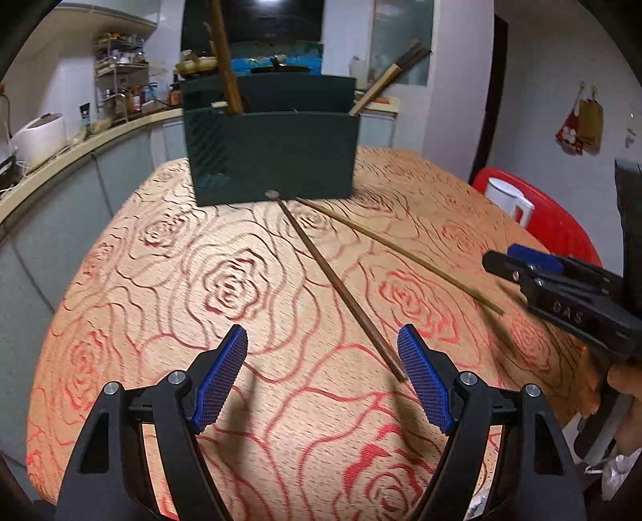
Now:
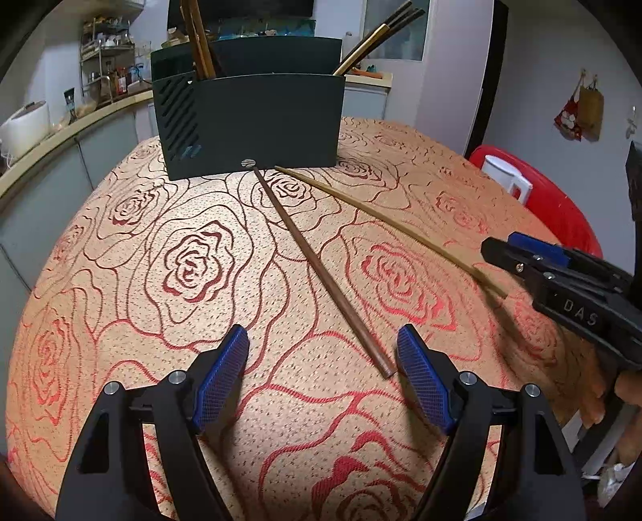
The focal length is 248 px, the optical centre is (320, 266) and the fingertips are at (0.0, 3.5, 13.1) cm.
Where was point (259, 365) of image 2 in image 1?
[298, 372]
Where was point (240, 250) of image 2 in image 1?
[274, 275]
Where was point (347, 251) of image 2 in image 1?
[366, 278]
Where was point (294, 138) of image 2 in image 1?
[314, 173]
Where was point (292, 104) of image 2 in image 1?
[313, 142]
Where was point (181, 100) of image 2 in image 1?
[210, 133]
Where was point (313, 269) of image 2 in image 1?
[338, 293]
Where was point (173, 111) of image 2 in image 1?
[203, 143]
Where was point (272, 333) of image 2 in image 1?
[307, 346]
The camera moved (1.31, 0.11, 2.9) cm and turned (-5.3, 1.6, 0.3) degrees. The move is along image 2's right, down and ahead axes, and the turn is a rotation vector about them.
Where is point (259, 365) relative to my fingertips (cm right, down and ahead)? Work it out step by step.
Same point in image 1: (298, 372)
Lens distortion: small
Corrected for the turn = (298, 372) rotated by (5.3, -1.6, -0.3) degrees = (292, 346)
Parallax in x = 292 - 259 = 33 px
Pixels from centre = 292 - 320 = -28 px
Depth = (focal length * move right - pixels from centre * move ahead) / parallax = (248 * 1.31 - (-28) * 2.9) / 33 = (324.88 - (-81.2)) / 33 = 406.08 / 33 = 12.3 cm
Right of the camera: about -3.2 cm
Down from the camera: about 5.3 cm
Offset = (right, down, depth) - fingertips = (-3.2, 5.3, 12.3) - (0.0, 3.5, 13.1) = (-3.2, 1.8, -0.8) cm
Is that point where the fingertips would close? maybe
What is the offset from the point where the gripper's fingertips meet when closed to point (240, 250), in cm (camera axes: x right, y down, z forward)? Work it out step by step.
Same point in image 1: (274, 275)
Lens distortion: small
Corrected for the turn = (274, 275) rotated by (5.3, -1.6, -0.3) degrees = (267, 252)
Parallax in x = 267 - 240 = 27 px
Pixels from centre = 267 - 320 = -53 px
Depth = (focal length * move right - pixels from centre * move ahead) / parallax = (248 * 1.31 - (-53) * 2.9) / 27 = (324.88 - (-153.7)) / 27 = 478.58 / 27 = 17.7 cm
Right of the camera: about -5.9 cm
Down from the camera: about -1.2 cm
Offset = (right, down, depth) - fingertips = (-5.9, -1.2, 17.7) - (0.0, 3.5, 13.1) = (-5.9, -4.7, 4.6) cm
Is that point where the fingertips would close? no
